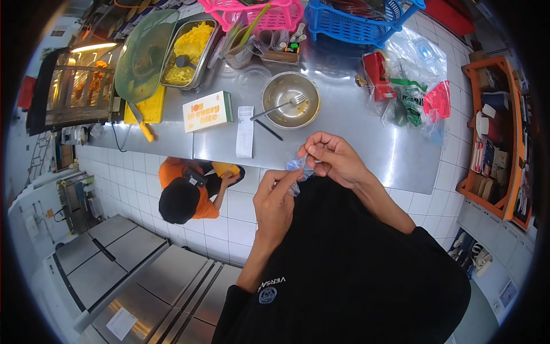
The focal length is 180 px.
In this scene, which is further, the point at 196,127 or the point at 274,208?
the point at 196,127

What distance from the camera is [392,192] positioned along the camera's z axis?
1.272m

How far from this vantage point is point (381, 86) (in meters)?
0.408

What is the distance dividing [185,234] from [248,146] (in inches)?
73.02

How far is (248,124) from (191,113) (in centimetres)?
21.5

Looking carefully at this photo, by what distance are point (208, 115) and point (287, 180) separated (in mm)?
408

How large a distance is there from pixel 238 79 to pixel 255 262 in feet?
1.885

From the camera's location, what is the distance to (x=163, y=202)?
66.2 cm

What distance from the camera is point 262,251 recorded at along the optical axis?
30.9 centimetres

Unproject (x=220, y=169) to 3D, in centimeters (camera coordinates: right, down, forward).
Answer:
(-34.9, -4.6, 111.4)

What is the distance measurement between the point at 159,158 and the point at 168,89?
1.564 metres

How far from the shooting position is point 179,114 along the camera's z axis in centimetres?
62.3

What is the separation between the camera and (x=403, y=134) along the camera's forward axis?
49.6cm

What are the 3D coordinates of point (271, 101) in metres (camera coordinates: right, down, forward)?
(-0.008, -0.235, 0.520)

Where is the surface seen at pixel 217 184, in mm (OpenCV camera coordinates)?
(-378, 52, 1120)

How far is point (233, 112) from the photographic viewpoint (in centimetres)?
58.1

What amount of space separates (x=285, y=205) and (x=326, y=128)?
369 mm

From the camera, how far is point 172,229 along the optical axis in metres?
1.909

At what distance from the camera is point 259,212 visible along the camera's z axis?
0.947 feet
